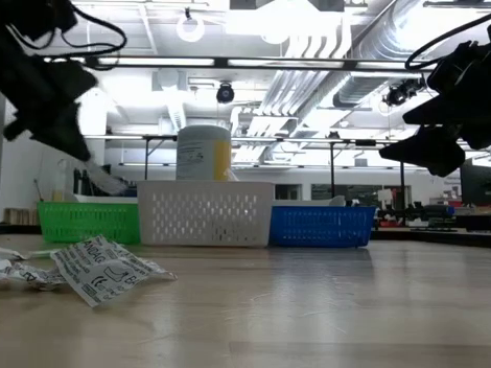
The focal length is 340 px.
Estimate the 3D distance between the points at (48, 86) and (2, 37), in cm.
7.0
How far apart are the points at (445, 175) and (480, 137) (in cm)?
7.1
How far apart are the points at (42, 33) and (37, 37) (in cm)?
0.8
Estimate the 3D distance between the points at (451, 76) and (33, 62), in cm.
50.6
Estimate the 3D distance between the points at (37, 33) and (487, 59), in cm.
49.6
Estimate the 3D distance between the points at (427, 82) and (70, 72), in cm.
46.7
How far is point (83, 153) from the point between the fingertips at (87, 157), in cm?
1.3
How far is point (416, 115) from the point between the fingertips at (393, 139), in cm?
4.2
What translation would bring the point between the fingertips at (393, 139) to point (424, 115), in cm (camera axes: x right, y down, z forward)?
0.9, -1.8, -4.1
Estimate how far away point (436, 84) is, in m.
0.42
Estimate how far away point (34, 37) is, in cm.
42.4
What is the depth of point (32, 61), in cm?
42.9
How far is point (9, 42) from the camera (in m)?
0.41
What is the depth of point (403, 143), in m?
0.42
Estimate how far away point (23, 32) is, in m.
0.42
